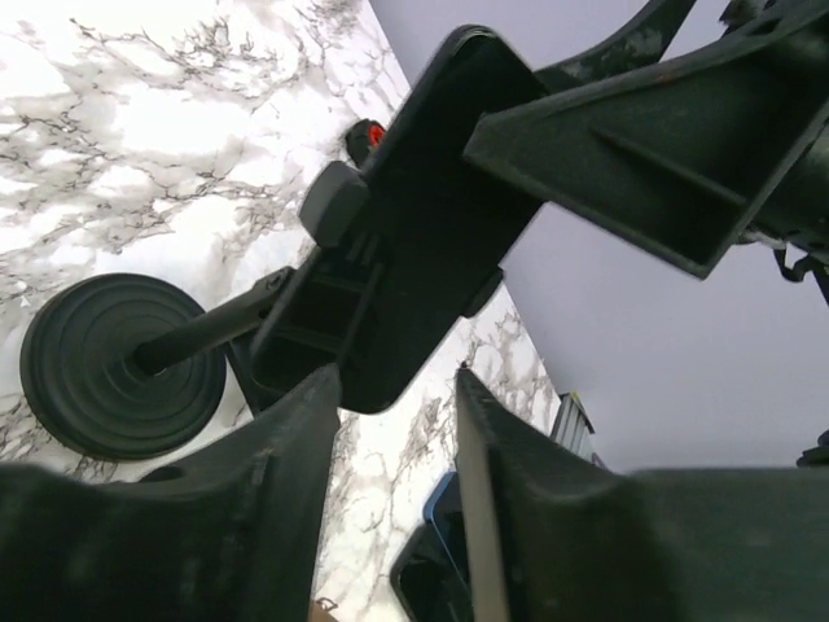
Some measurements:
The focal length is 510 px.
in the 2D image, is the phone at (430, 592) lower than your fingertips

Yes.

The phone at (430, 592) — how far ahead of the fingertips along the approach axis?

About 19 millimetres along the axis.

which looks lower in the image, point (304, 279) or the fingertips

In the image, the fingertips appear lower than point (304, 279).

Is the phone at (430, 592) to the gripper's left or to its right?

It's right for the phone at (430, 592).

